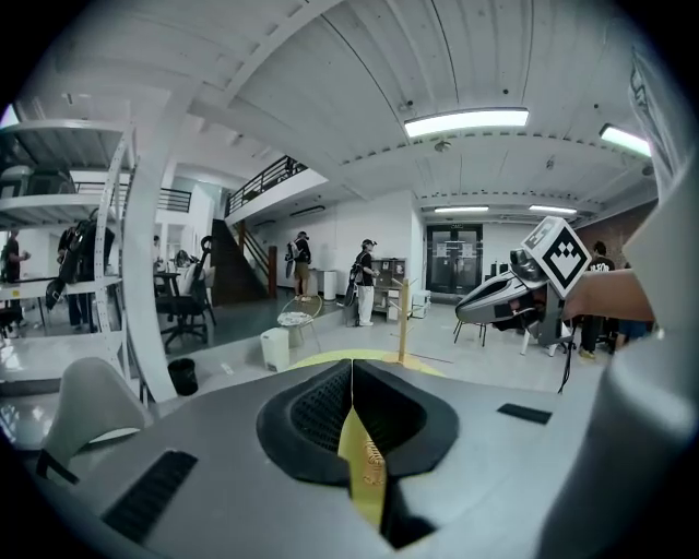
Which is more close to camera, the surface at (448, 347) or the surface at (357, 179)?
The surface at (448, 347).
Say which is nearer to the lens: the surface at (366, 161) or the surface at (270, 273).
The surface at (366, 161).
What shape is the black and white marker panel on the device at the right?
The marker panel is square and is tilted so that it looks like a diamond.
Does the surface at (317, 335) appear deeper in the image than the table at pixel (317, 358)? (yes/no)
Yes.
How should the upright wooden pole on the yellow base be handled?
Grip it gently around the shaft.
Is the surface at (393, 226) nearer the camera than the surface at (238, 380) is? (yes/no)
No.
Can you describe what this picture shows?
A fisheye view of a large white indoor workspace shows black gripper fingers in front, a hand-held device with a marker panel at the right, and people, shelves, chairs and a staircase in the background.
